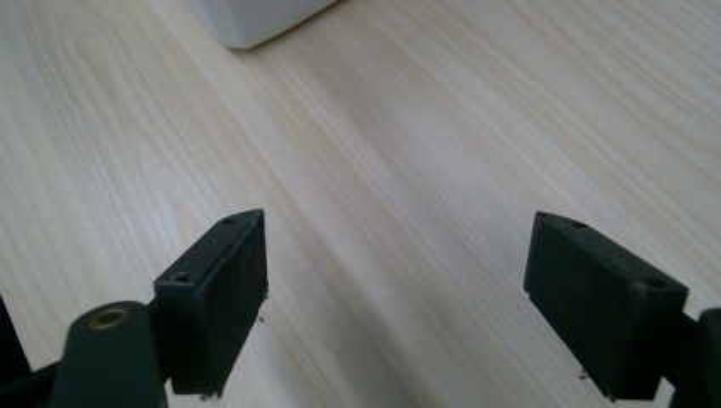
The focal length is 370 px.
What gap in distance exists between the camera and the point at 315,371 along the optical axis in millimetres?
128

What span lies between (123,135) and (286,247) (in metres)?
0.088

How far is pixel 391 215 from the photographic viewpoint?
147 millimetres

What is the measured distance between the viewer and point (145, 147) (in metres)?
0.155

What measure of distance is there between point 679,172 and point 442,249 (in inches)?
4.22

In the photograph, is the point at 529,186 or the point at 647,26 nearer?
the point at 529,186

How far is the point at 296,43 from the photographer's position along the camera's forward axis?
17.4 cm

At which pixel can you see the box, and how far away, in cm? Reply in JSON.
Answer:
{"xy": [247, 21], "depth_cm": 15.2}

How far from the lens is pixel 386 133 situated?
0.159 metres

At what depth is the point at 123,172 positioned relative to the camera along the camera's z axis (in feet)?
0.497

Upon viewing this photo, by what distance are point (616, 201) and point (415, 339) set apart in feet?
0.326

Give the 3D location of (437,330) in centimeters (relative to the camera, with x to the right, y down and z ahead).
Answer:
(2.8, 4.6, 13.3)

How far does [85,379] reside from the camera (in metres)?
0.048

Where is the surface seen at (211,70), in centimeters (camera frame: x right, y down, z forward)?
(-6.8, -6.1, 16.8)

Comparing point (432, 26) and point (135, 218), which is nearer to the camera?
point (135, 218)

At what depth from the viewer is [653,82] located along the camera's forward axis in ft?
0.553

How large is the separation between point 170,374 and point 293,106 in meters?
0.121

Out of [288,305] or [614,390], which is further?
[288,305]
